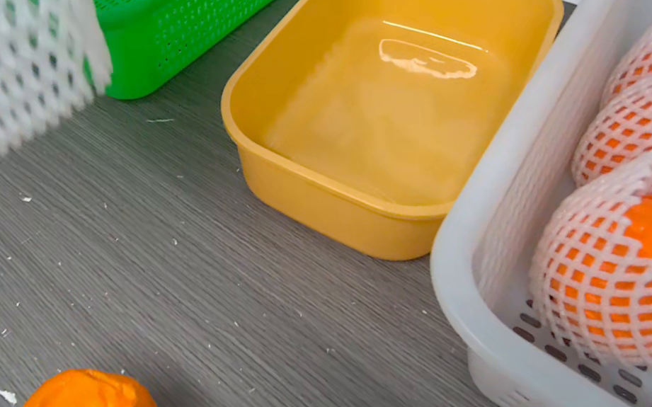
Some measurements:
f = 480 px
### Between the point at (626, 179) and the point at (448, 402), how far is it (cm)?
12.5 cm

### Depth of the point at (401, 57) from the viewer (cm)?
41.5 cm

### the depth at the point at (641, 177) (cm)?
22.3 cm

